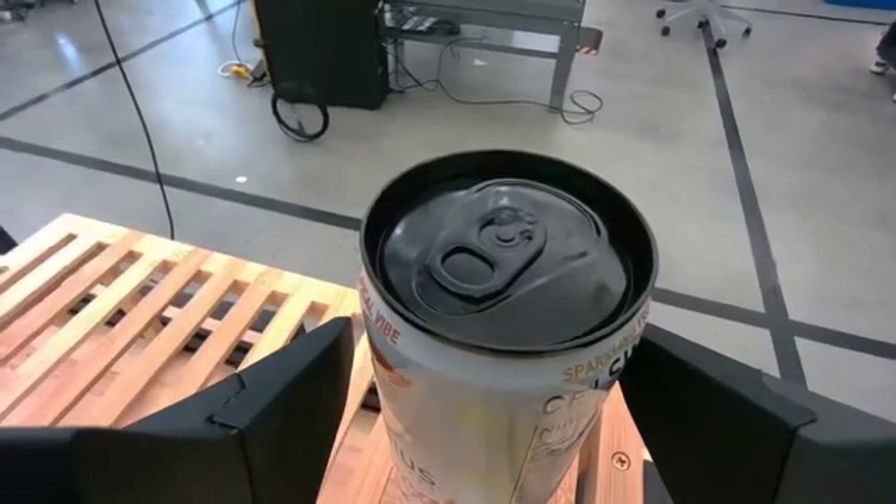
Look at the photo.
**Question:** Say the move that gets the fingers lined up with the black-topped can at [504, 266].
[A] right by 1 mm, down by 24 mm
[B] right by 1 mm, up by 24 mm
**Answer:** B

